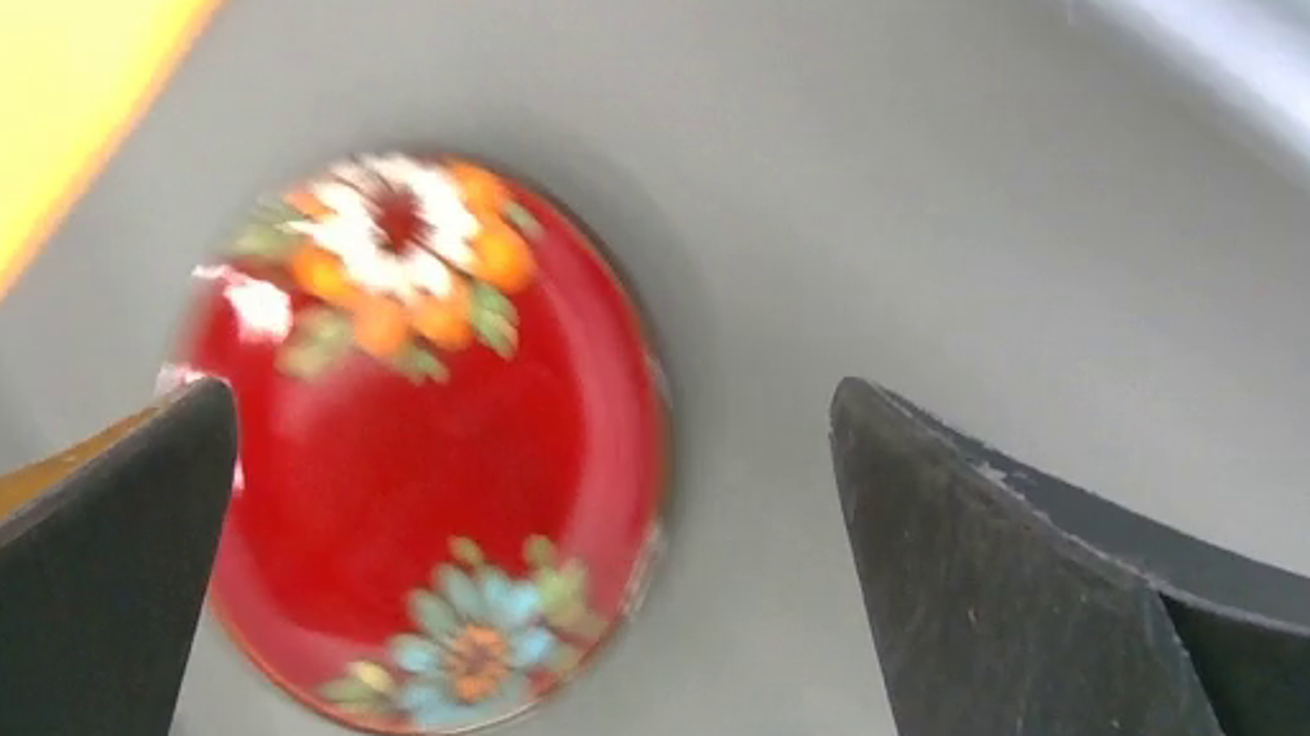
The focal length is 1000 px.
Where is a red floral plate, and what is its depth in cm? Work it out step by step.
Location: (442, 533)
Edges: (364, 160), (488, 724)
Apparent span = √((488 - 364)² + (724 - 160)²) = 577 px
True span ≈ 16.3 cm
Depth = focal length · true span / apparent span = 1000 · 16.3 / 577 = 28.2 cm
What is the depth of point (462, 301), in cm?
27.6
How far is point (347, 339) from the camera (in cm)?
28.7
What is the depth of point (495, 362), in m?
0.269
